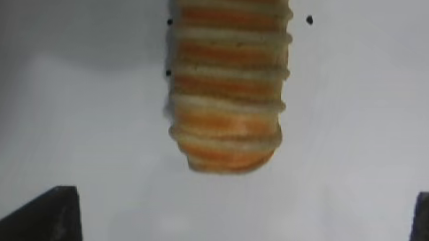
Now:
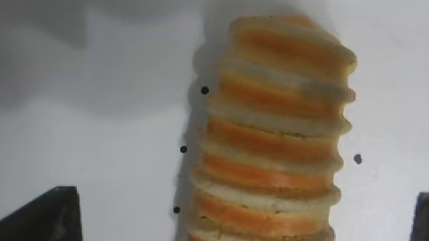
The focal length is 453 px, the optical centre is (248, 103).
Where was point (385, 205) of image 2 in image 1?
[340, 99]
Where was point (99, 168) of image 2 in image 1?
[113, 75]
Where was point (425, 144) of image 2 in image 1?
[371, 49]
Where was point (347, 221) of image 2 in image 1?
[309, 113]
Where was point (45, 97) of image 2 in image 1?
[69, 20]
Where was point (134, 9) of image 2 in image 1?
out of view
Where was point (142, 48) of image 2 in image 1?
out of view
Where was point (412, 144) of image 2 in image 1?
[360, 49]
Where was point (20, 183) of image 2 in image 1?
[54, 89]
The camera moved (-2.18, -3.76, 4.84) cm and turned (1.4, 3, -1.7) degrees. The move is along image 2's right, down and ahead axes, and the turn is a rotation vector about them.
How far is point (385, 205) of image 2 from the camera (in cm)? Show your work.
In image 1: (340, 99)
Lens distortion: small
Without the rotation = (340, 99) rotated by (-1.4, -3, 1.7) degrees = (315, 112)
Shift in y = 112 - 205 = -93 px
Pixels from centre = 112 - 103 = 9 px
Depth = (focal length · move down - pixels from centre · move ahead) / shift = (453 · (-3.76) - 9 · 4.84) / (-93) = (-1703.28 - 43.56) / (-93) = -1746.84 / (-93) = 18.8 cm
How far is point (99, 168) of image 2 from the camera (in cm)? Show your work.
In image 1: (113, 75)
Lens distortion: small
Without the rotation = (113, 75) rotated by (-1.4, -3, 1.7) degrees = (88, 81)
Shift in y = 81 - 168 = -87 px
Pixels from centre = 81 - 103 = -22 px
Depth = (focal length · move down - pixels from centre · move ahead) / shift = (453 · (-3.76) - (-22) · 4.84) / (-87) = (-1703.28 - (-106.48)) / (-87) = -1596.8 / (-87) = 18.4 cm
